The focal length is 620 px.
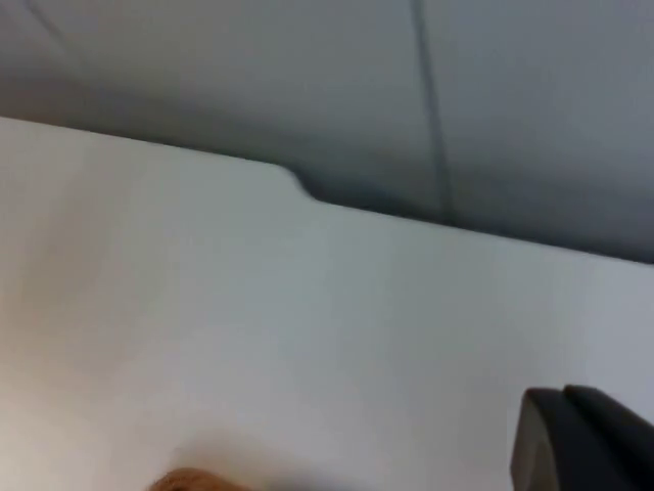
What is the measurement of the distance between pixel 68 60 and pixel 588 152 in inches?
19.88

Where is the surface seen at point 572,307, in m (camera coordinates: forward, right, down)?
(0.495, 0.195, 0.035)

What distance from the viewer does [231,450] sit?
513 mm

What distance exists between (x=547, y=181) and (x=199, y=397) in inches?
13.74

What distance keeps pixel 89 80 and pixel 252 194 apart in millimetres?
226

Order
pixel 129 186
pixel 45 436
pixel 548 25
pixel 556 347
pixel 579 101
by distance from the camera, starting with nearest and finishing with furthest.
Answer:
1. pixel 548 25
2. pixel 579 101
3. pixel 556 347
4. pixel 45 436
5. pixel 129 186

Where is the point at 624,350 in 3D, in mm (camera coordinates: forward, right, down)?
(473, 225, 65)

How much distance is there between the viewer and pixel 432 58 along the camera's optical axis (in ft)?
1.437

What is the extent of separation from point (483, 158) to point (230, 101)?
0.799 feet

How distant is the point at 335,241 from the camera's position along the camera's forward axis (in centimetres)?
56.9

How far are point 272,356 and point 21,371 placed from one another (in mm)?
246

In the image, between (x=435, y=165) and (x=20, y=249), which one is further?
(x=20, y=249)

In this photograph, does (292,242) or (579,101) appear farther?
(292,242)

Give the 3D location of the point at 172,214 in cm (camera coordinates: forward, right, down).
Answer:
(62.6, -15.4, -4.9)

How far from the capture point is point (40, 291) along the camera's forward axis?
62.5cm

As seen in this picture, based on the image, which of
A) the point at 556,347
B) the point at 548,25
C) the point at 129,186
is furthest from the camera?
the point at 129,186

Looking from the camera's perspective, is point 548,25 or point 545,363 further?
point 545,363

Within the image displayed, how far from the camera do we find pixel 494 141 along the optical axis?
50.3cm

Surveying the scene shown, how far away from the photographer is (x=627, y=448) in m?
0.097

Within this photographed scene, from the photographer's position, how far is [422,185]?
60.8 centimetres

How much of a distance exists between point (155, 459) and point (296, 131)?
32.3 centimetres

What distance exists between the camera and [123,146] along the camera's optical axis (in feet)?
2.226

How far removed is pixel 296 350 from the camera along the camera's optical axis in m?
0.536
